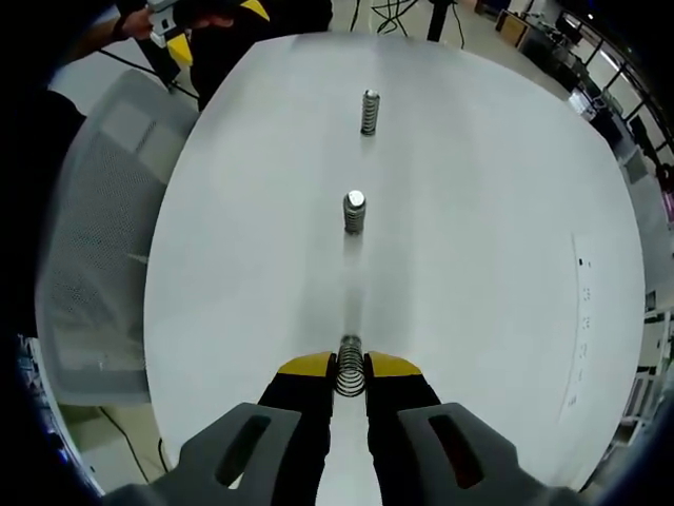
the camera and the surface at (x=414, y=239) more than 300 millimetres apart?
Nope

What is the distance between the surface at (x=343, y=241) and the surface at (x=414, y=239), measured point to point? Report lengths in mm.
About 64 millimetres

Of the surface at (x=398, y=137) and the surface at (x=217, y=385), which sits deeper in the scene?
The surface at (x=398, y=137)

distance from camera to the surface at (x=201, y=181)? Report lengths in mm.
About 213 millimetres

